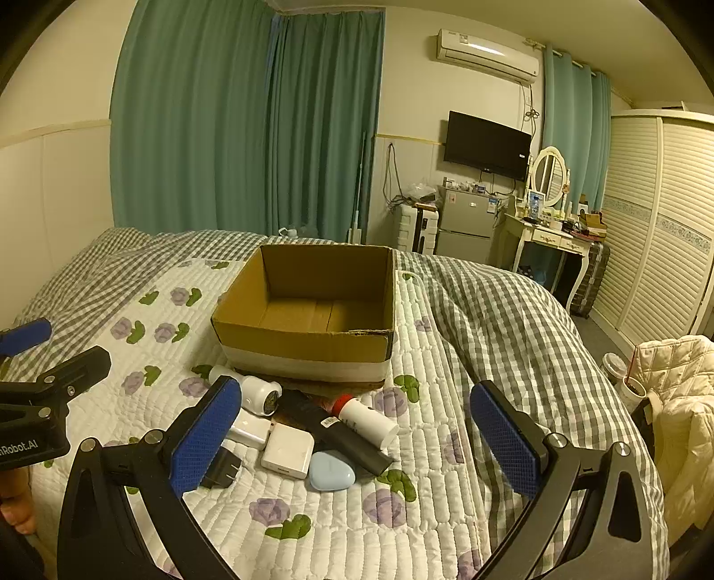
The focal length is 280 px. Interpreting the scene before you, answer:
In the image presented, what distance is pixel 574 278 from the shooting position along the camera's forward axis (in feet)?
5.890

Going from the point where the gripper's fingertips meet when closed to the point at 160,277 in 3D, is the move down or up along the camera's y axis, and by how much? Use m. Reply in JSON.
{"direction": "up", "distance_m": 0.081}

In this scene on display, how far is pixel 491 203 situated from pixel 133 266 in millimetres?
2018

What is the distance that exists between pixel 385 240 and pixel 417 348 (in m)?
2.007

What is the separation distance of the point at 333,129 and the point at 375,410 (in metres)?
2.268

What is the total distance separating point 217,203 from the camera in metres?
1.528

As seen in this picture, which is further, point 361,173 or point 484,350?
point 361,173

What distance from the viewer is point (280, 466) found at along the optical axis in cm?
23.6

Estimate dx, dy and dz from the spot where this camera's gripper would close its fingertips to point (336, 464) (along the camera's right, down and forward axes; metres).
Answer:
(-0.022, 0.135, 0.120)

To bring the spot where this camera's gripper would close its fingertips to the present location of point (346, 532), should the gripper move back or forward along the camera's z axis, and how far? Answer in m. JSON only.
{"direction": "forward", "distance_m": 0.057}

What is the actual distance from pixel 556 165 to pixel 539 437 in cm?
257.8

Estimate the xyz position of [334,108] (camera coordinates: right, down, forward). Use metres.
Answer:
(-0.182, -1.568, 1.865)

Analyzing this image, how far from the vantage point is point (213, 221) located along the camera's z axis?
59.26 inches

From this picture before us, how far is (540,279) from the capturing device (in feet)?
6.238

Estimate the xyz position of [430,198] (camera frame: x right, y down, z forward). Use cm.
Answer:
(50.6, -69.0, 174.3)

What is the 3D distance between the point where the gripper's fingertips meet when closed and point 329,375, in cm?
21.5

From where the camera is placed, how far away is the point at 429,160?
1.953 meters

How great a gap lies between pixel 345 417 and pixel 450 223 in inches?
69.82

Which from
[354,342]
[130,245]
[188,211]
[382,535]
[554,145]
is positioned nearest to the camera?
[382,535]

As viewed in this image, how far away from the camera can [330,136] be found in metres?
1.978

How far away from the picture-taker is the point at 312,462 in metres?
0.251

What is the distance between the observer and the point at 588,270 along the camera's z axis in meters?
1.690

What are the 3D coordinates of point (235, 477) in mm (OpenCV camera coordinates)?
(-127, 186, 224)

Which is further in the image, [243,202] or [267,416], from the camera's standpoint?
[243,202]

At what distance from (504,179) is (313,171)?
5.309ft

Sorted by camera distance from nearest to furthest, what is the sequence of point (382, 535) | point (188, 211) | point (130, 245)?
1. point (382, 535)
2. point (130, 245)
3. point (188, 211)

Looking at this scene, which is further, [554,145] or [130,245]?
[554,145]
